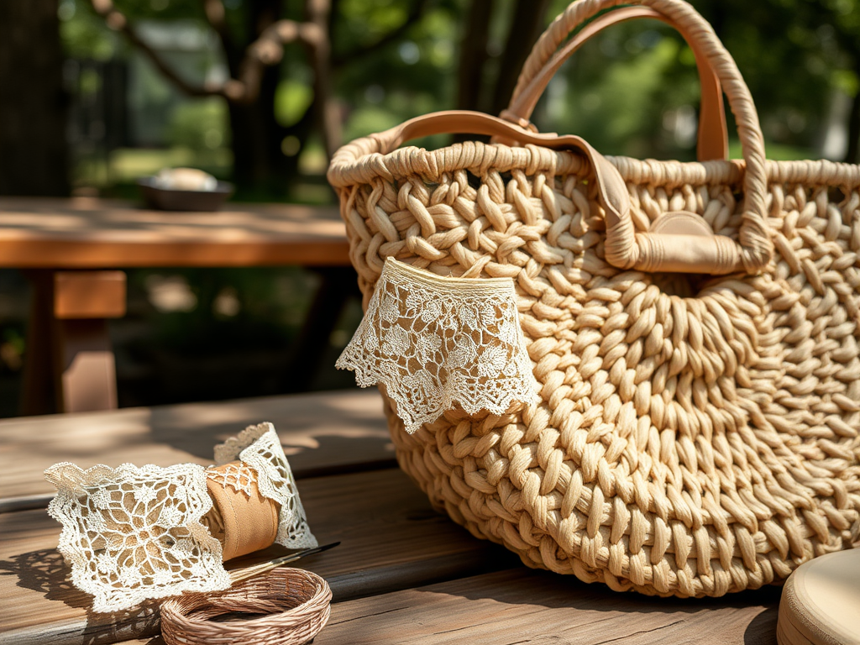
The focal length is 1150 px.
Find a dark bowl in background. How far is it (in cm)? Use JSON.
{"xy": [184, 197], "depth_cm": 170.3}
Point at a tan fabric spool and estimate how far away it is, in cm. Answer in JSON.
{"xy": [240, 511], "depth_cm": 78.2}
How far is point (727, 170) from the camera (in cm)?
88.0
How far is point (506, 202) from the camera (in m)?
0.811
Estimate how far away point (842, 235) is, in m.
0.891
